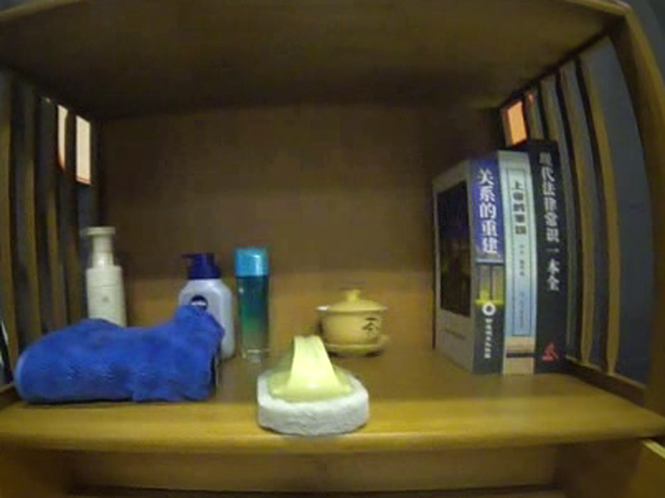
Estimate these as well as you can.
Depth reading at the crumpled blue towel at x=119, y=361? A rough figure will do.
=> Measured from the camera, the crumpled blue towel at x=119, y=361 is 40 centimeters away.
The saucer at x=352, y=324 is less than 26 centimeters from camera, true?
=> No.
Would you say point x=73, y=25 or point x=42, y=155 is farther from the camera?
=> Measured from the camera, the farther of point x=73, y=25 and point x=42, y=155 is point x=42, y=155.
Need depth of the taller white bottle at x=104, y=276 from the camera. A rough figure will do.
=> Along the camera's viewing axis, the taller white bottle at x=104, y=276 is 60 centimeters out.
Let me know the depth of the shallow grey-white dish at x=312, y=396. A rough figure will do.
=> The distance between the lens and the shallow grey-white dish at x=312, y=396 is 34 centimeters.
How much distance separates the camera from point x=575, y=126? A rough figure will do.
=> Along the camera's viewing axis, point x=575, y=126 is 52 centimeters out.
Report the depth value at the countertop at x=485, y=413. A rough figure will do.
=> The countertop at x=485, y=413 appears at a camera distance of 38 centimeters.
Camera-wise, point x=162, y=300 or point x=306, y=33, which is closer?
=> Comparing point x=162, y=300 and point x=306, y=33, the smaller distance from the camera belongs to point x=306, y=33.
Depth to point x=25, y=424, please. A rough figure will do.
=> The estimated depth of point x=25, y=424 from the camera is 33 centimeters.
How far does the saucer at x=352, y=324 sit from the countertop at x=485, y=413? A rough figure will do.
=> In the real scene, the countertop at x=485, y=413 and the saucer at x=352, y=324 are separated by 26 centimeters, point to point.
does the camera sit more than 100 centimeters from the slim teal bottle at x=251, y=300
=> No.
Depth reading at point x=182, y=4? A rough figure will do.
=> The estimated depth of point x=182, y=4 from the camera is 39 centimeters.
